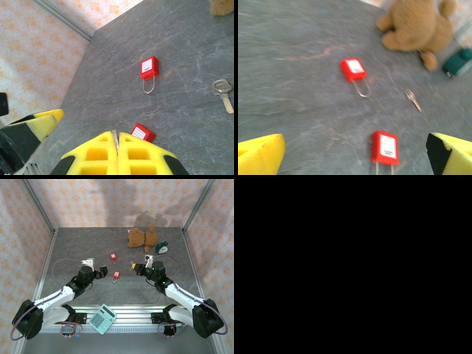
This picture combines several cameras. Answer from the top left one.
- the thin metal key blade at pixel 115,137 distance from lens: 3.2 in
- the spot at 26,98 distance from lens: 25.8 in
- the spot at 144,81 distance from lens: 12.7 in
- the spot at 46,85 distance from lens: 28.1 in
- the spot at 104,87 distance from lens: 18.0 in
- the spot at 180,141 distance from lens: 8.7 in
